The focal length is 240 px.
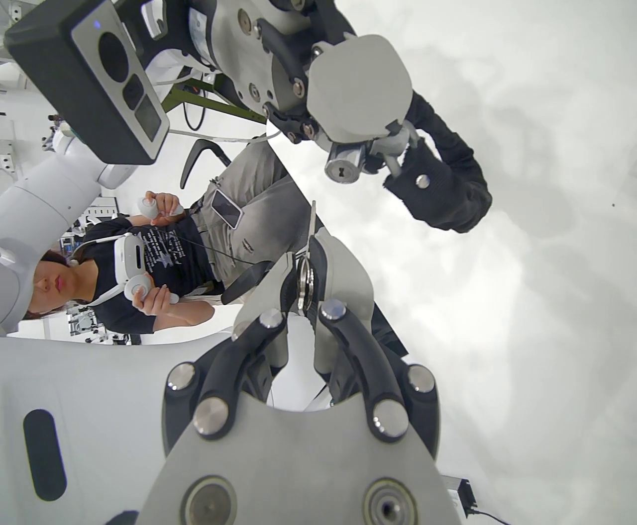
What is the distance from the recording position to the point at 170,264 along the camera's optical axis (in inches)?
29.94

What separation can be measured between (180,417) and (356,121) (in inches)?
5.04

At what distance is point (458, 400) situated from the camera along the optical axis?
0.335 metres

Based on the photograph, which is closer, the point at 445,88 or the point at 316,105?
the point at 316,105

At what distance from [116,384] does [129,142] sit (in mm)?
250

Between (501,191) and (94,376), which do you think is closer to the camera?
(94,376)

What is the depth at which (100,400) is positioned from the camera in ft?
0.690

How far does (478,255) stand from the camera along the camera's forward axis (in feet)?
0.988

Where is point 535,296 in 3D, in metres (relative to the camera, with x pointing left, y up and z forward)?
(-0.268, -0.050, 0.262)

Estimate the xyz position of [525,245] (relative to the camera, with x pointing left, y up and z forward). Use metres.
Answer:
(-0.256, 0.010, 0.265)

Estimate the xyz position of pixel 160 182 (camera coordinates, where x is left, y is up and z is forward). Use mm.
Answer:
(1780, 859, 2797)

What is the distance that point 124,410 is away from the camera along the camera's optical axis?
8.67 inches

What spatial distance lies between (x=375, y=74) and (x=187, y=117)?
9.211 feet

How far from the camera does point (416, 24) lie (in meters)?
0.313

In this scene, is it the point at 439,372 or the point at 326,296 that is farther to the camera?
the point at 439,372

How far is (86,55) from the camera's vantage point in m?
0.079

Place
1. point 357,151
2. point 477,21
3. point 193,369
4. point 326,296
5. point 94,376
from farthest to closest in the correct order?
1. point 477,21
2. point 94,376
3. point 357,151
4. point 326,296
5. point 193,369

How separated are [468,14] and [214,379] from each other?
45.8cm

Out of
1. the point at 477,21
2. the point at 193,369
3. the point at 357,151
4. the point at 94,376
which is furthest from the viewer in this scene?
the point at 477,21

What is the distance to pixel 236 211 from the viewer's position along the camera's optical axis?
31.41 inches

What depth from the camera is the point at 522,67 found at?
0.241m

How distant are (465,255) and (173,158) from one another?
2918 mm

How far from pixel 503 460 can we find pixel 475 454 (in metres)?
0.038
